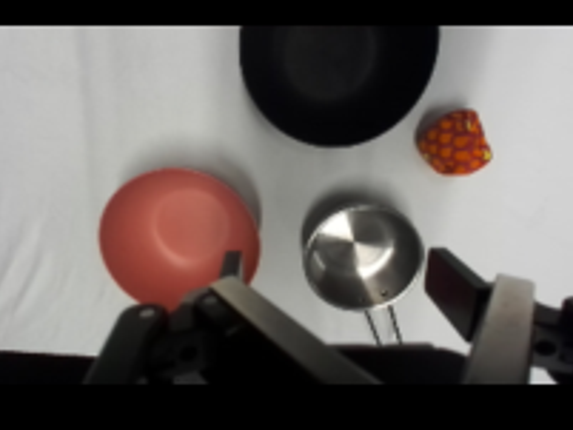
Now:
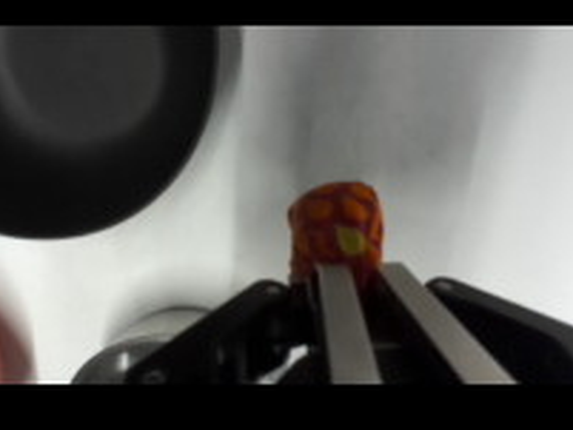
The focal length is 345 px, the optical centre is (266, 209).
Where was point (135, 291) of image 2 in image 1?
[327, 188]
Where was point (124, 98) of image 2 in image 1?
[343, 78]
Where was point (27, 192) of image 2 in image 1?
[304, 126]
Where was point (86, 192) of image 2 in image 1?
[330, 127]
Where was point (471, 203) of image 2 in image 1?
[519, 139]
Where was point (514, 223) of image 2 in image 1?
[541, 150]
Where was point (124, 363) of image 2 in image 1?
[344, 216]
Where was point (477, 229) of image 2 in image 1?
[521, 153]
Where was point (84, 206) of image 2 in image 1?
[336, 133]
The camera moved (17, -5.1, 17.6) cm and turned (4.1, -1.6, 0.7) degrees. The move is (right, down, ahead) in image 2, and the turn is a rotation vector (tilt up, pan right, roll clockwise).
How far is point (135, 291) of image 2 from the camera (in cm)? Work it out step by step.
Same point in image 1: (327, 188)
Lens distortion: small
Corrected for the turn = (327, 188) rotated by (-4.1, 1.6, -0.7) degrees = (337, 212)
Shift in x = 337 - 135 = 202 px
Pixels from centre = 337 - 266 = 71 px
Depth = (focal length * move right - pixels from centre * move ahead) / shift = (345 * 17 - 71 * 17.6) / 202 = (5865 - 1249.6) / 202 = 4615.4 / 202 = 22.8 cm
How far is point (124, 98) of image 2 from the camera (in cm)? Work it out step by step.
Same point in image 1: (343, 78)
Lens distortion: small
Corrected for the turn = (343, 78) rotated by (-4.1, 1.6, -0.7) degrees = (350, 104)
Shift in x = 350 - 124 = 226 px
Pixels from centre = 350 - 266 = 84 px
Depth = (focal length * move right - pixels from centre * move ahead) / shift = (345 * 17 - 84 * 17.6) / 226 = (5865 - 1478.4) / 226 = 4386.6 / 226 = 19.4 cm
